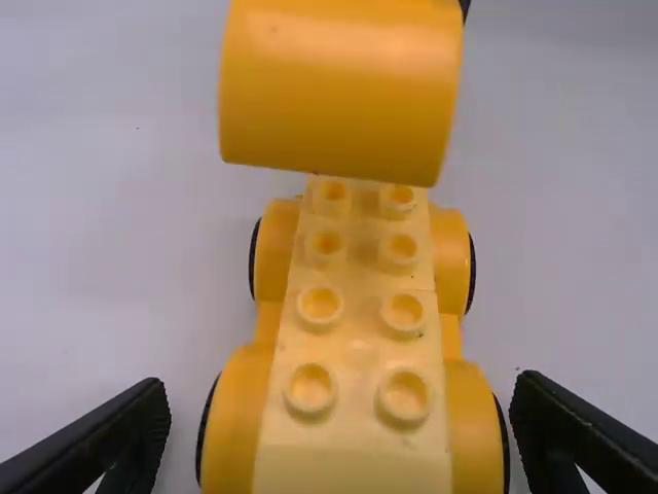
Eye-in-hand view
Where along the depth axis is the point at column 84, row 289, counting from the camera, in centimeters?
Estimated at 13 centimeters.
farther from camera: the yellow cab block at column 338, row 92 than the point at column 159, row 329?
No.
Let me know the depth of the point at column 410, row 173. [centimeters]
Estimated at 6 centimeters.
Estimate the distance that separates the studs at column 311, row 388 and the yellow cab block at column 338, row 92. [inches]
About 2 inches.
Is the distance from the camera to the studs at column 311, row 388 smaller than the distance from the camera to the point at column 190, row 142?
Yes.
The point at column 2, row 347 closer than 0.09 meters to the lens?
No.
